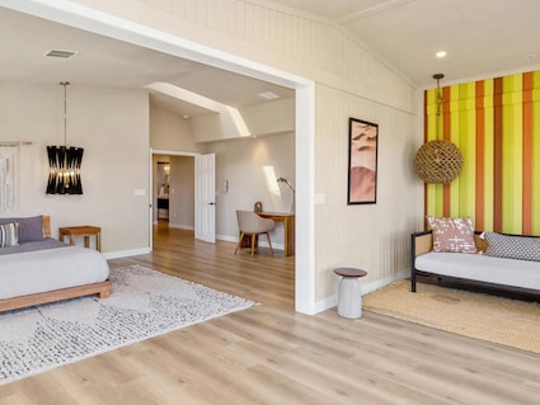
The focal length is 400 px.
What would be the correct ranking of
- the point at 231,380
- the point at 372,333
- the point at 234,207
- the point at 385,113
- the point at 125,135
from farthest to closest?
the point at 234,207 → the point at 125,135 → the point at 385,113 → the point at 372,333 → the point at 231,380

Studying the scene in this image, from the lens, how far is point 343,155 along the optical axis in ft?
14.7

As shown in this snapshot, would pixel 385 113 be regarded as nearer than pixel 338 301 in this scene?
No

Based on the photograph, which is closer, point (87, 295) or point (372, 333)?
point (372, 333)

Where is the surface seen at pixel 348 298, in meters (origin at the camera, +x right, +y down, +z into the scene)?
(0.76, 0.95, 3.95)

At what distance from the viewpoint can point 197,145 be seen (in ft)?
30.7

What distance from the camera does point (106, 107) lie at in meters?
6.85

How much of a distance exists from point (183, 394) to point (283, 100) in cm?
577

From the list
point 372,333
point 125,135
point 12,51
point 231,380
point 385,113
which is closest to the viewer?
point 231,380

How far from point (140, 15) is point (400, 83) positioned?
3837 millimetres

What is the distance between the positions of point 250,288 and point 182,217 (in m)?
6.79

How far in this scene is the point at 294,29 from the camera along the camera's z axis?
3907 millimetres

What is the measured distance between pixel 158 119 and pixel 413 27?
579 centimetres

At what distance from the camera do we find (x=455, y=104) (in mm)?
5622

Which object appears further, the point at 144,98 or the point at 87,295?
the point at 144,98

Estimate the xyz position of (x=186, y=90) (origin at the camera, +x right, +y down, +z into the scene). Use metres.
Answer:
(-1.65, -2.18, 7.83)

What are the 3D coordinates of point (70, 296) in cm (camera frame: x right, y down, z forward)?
(-210, 99, 406)

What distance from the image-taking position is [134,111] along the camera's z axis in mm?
7219

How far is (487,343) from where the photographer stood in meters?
3.39

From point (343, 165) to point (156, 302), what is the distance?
8.30 feet

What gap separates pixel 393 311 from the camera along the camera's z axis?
411 centimetres

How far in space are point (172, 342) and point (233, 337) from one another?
507mm

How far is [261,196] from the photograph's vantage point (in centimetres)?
843
